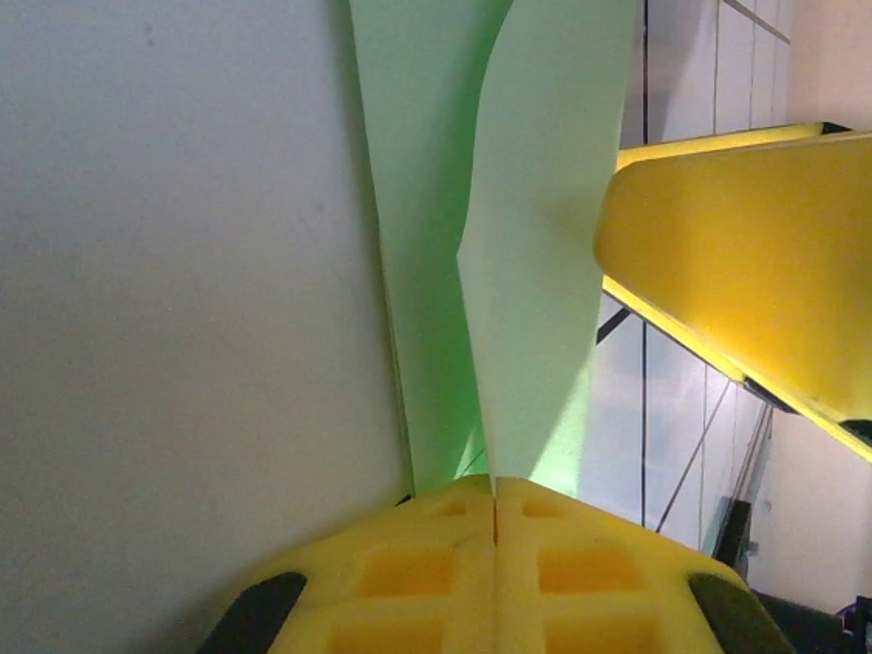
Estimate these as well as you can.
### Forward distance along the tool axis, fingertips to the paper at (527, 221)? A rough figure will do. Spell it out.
one inch

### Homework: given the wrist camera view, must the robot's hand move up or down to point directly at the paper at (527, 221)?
up

